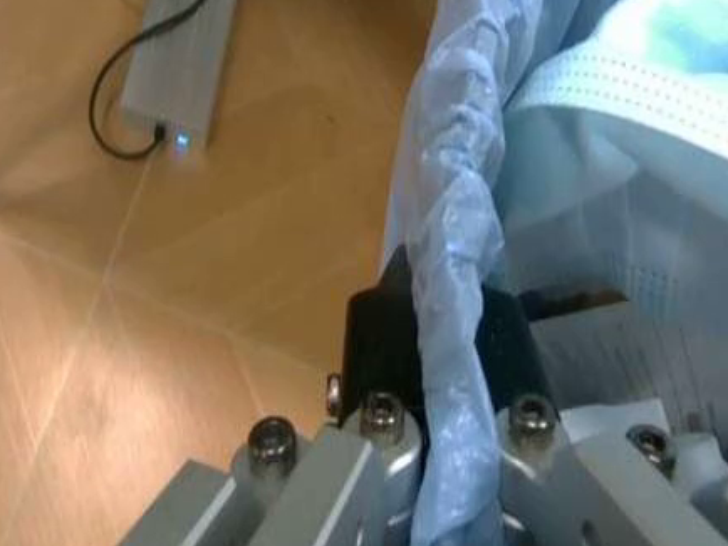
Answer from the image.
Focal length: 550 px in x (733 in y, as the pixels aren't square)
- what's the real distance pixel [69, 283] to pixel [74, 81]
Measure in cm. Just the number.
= 26.5
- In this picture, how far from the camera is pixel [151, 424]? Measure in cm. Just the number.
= 81.2
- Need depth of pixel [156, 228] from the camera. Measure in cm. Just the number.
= 88.9
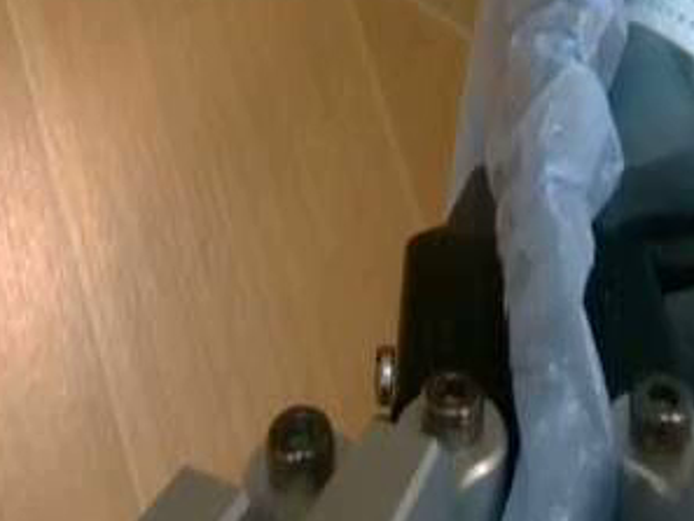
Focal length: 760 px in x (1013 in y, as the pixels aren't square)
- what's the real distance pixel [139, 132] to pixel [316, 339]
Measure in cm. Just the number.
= 10.4
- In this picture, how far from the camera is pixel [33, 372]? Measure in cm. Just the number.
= 32.7
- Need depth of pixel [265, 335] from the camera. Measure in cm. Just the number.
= 34.7
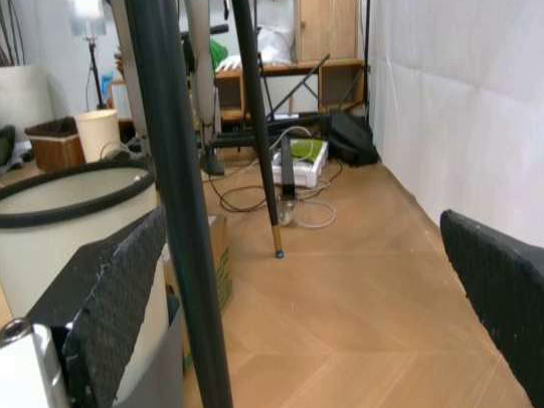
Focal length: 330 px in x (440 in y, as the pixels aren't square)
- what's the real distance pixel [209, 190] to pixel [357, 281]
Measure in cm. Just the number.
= 97.9
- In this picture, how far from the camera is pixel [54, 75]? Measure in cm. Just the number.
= 268.7
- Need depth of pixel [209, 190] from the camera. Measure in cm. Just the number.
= 175.8
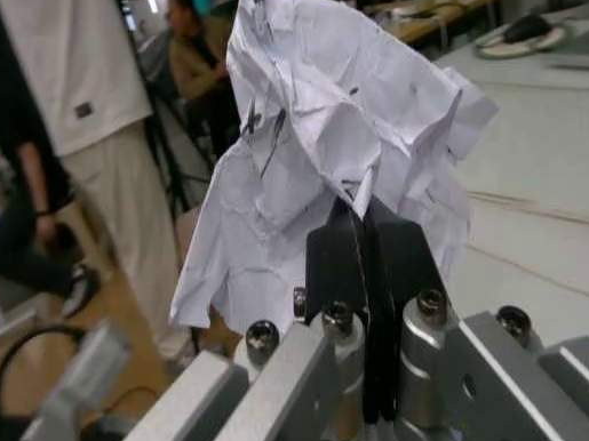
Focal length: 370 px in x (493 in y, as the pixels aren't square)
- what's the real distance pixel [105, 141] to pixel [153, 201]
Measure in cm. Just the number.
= 22.6
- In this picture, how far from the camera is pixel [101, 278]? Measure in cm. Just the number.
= 250.3
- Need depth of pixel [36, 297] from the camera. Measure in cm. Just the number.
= 251.2
